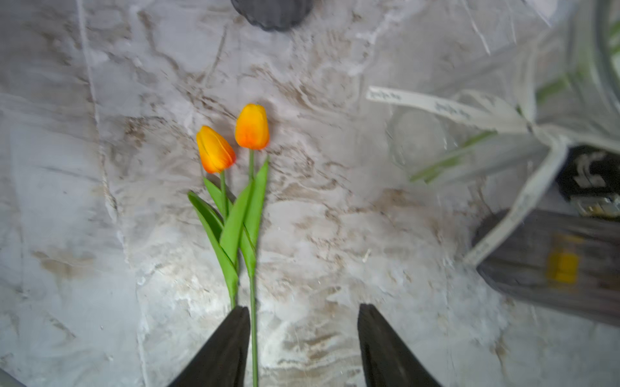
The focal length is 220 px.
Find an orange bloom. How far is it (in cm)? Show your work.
Location: (253, 129)
Opposite edges: (236, 126), (267, 126)
Span in pixels = 267 - 236 = 31 px
Actual span ≈ 3.2 cm
Distance = focal length × actual span / span in pixels = 220 × 3.2 / 31 = 22.7 cm
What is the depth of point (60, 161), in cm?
22.3
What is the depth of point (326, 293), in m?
0.26
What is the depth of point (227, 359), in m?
0.07
